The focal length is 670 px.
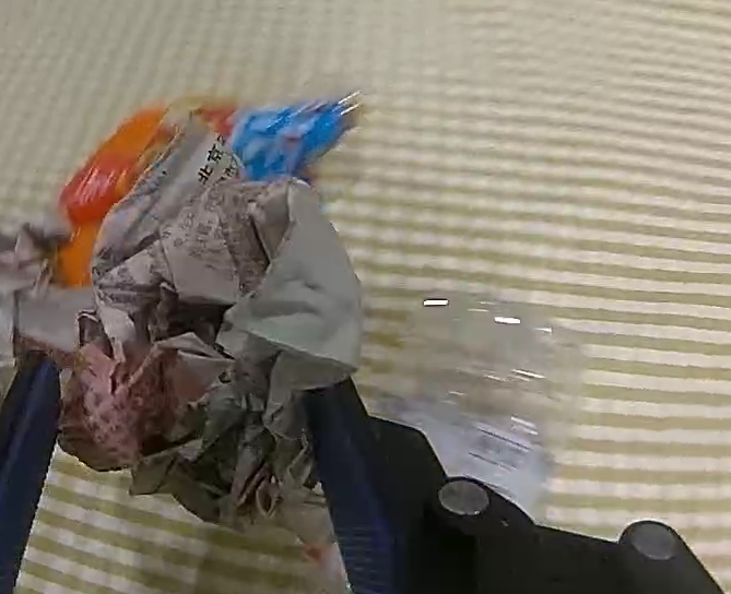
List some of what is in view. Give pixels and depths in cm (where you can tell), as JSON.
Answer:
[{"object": "crumpled newspaper ball", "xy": [224, 333]}, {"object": "yellow-checked bench", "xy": [617, 233], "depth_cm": 26.2}]

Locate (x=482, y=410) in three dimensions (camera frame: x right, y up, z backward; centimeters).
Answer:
(3.2, -3.0, -17.5)

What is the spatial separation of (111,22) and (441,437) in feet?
0.930

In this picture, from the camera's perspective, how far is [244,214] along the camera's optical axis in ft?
0.385

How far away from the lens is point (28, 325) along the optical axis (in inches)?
7.91

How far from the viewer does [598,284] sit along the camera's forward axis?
0.252 meters

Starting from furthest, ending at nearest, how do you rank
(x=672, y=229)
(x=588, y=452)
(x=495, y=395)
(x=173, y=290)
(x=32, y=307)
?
(x=672, y=229), (x=588, y=452), (x=32, y=307), (x=495, y=395), (x=173, y=290)

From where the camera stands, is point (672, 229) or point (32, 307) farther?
point (672, 229)

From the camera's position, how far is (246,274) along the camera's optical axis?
11.4cm

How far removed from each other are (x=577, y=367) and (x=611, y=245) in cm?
5.4

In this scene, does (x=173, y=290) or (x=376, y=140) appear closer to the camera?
(x=173, y=290)

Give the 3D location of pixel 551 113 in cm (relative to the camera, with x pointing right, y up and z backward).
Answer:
(8.7, 7.8, -28.8)

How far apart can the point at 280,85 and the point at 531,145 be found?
11.8 cm

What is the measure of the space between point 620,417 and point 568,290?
5.2cm

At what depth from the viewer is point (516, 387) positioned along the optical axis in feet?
0.582

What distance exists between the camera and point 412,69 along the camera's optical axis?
301 mm

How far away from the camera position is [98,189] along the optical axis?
0.768 ft

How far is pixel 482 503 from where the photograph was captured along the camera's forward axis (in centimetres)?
8.6
